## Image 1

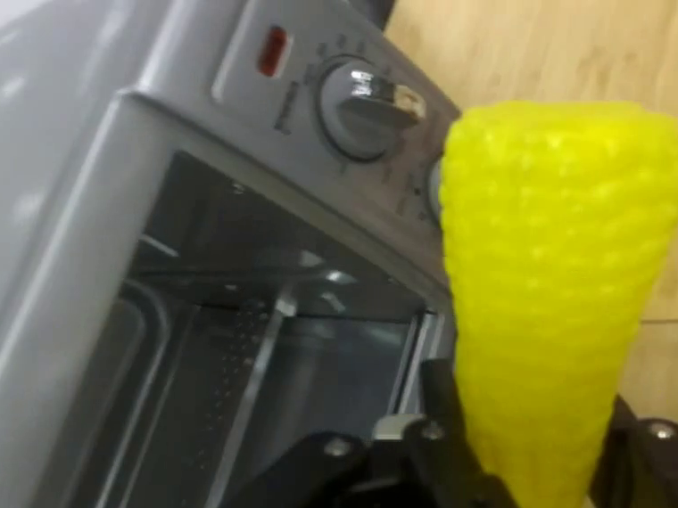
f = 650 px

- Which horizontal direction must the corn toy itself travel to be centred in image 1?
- left
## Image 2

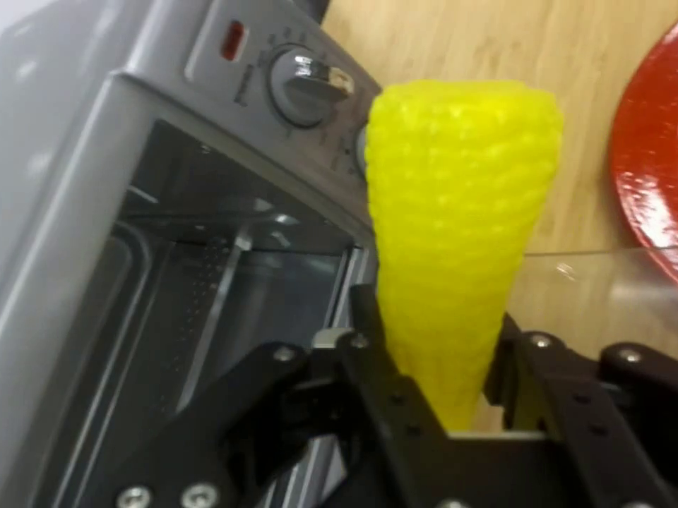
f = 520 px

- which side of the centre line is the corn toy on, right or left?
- right
